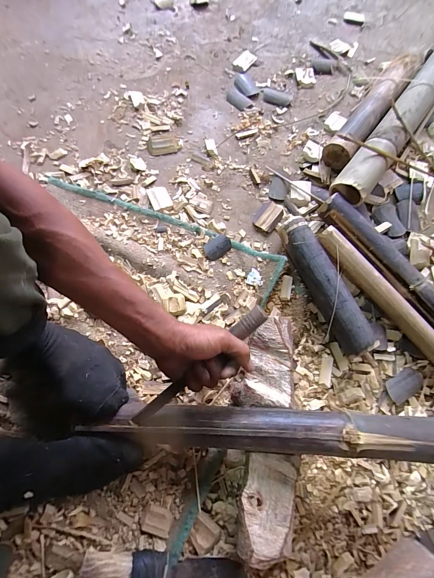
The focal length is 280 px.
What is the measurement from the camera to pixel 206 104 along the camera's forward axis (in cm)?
66.5

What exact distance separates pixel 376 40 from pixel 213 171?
61.5 cm

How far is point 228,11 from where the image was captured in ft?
2.498

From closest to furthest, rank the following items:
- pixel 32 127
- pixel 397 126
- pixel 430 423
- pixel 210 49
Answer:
pixel 430 423 < pixel 397 126 < pixel 32 127 < pixel 210 49

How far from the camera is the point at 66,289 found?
0.320 meters

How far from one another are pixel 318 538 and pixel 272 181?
630mm

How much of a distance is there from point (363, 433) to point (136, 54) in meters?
0.924

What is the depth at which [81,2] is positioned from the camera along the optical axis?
0.755m

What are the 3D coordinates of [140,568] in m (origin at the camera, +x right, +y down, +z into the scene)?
(-0.100, 0.368, 0.370)

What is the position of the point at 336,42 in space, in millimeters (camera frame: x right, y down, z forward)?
(315, -650, 743)

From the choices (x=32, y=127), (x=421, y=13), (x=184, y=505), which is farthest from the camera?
(x=421, y=13)

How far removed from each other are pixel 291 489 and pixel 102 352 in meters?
0.351

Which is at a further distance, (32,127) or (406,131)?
(32,127)

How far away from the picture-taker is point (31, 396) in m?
0.465

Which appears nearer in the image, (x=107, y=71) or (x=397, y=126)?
(x=397, y=126)

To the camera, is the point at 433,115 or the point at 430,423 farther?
the point at 433,115

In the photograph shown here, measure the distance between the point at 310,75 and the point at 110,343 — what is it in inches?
30.73

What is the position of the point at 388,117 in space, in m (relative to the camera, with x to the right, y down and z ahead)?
(0.358, -0.357, 0.585)

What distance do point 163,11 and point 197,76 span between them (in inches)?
9.31

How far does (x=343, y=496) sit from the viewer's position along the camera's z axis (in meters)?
0.434

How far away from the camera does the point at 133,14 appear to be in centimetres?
74.7

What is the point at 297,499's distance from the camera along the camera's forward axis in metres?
0.430

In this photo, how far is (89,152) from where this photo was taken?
61.3 cm
